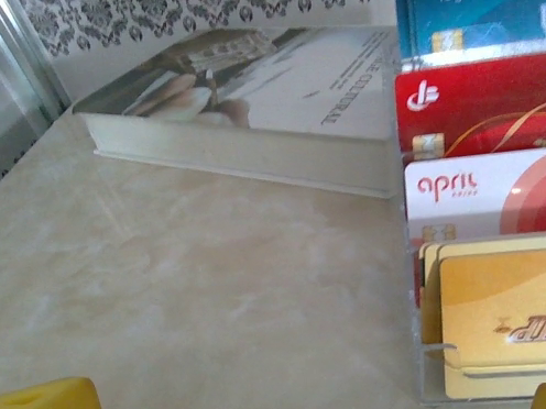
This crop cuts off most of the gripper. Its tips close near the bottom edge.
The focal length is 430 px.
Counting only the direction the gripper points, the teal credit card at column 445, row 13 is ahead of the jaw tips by 10.9 centimetres.
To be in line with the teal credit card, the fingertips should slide 4.8 centimetres right.
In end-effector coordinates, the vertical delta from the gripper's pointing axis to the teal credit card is 7.9 centimetres up.
